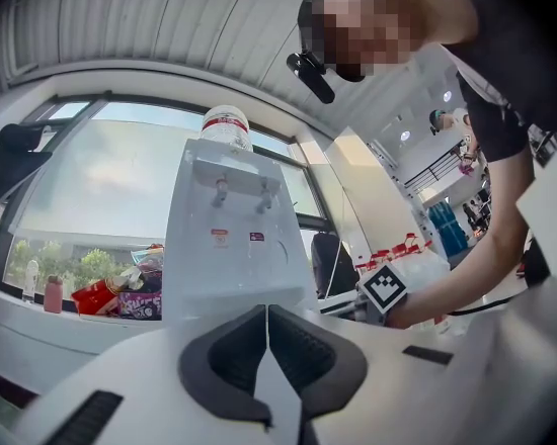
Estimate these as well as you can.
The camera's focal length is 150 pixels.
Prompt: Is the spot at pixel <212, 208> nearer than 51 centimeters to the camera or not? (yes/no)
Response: yes

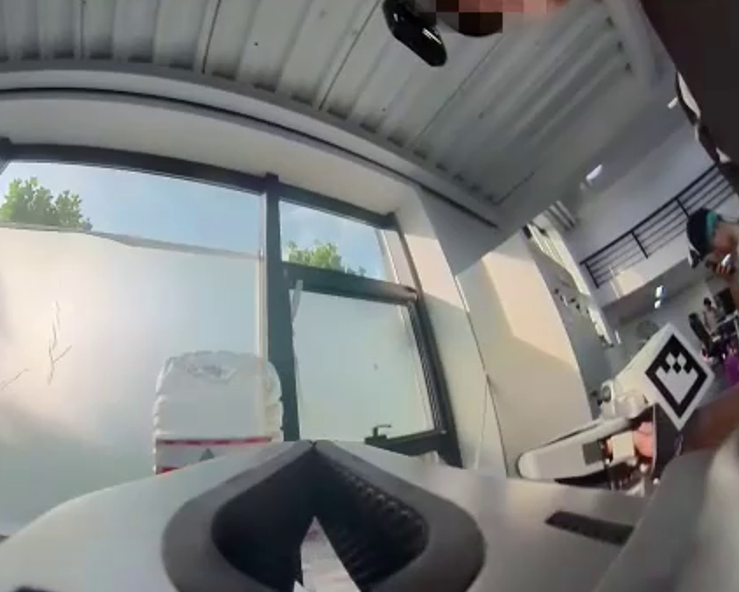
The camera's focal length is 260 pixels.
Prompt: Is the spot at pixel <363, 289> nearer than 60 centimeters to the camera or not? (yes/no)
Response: no

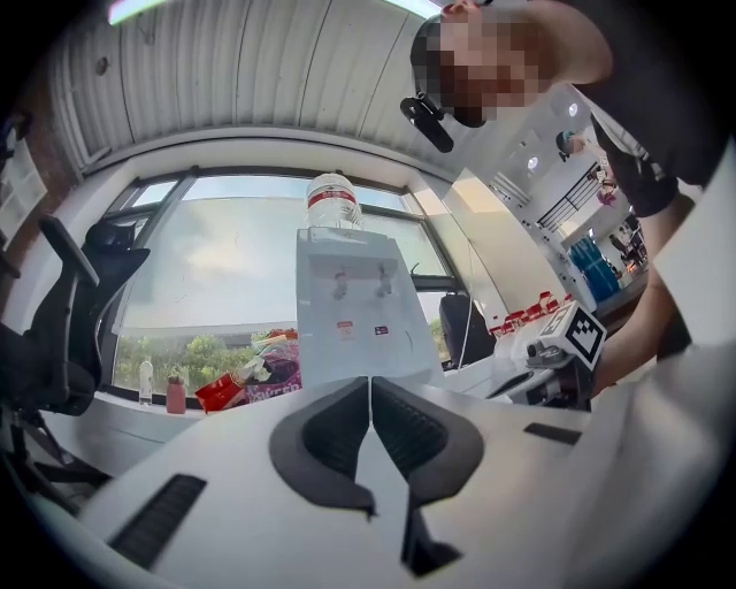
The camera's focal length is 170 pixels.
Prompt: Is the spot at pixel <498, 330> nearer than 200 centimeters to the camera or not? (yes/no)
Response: yes

